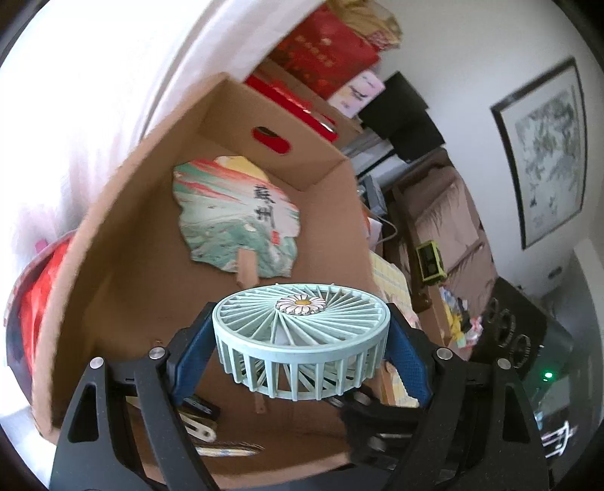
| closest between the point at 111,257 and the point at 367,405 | The point at 367,405. |
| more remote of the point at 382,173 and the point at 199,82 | The point at 382,173. |
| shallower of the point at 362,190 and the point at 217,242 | The point at 217,242. |
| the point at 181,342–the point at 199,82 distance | 12 inches. |
